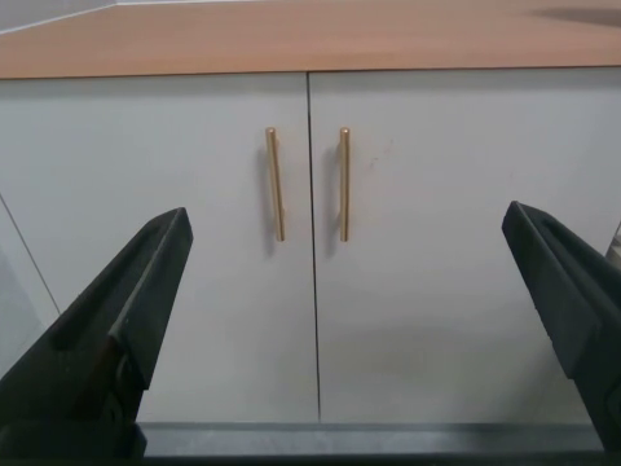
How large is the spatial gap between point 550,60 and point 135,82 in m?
0.431

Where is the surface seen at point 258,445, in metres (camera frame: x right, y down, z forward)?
(-0.114, 0.464, 0.906)

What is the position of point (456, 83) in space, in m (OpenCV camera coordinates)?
(0.154, -0.158, 0.441)

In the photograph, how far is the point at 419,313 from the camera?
0.648 metres

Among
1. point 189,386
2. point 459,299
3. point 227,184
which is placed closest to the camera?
point 227,184

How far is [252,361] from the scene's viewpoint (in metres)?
0.728

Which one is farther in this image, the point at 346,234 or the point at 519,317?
the point at 519,317

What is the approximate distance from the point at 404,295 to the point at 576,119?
31.7 cm

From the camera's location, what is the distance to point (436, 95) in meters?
0.449

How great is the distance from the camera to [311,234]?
1.857ft

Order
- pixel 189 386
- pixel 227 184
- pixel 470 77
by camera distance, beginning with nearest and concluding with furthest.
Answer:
pixel 470 77
pixel 227 184
pixel 189 386

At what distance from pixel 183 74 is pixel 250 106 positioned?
7.6 centimetres

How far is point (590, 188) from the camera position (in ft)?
1.678

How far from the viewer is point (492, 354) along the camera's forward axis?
2.291 ft

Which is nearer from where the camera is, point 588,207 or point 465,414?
point 588,207

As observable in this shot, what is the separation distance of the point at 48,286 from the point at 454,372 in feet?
2.232

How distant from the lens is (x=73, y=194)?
542 mm

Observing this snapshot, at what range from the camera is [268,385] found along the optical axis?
76.8 cm

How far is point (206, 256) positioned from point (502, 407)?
63.2 cm

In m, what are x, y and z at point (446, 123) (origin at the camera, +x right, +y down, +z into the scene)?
(0.153, -0.122, 0.468)

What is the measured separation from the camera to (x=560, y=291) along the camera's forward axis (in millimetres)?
96

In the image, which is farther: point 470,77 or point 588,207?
point 588,207

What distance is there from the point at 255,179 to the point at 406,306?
0.996ft
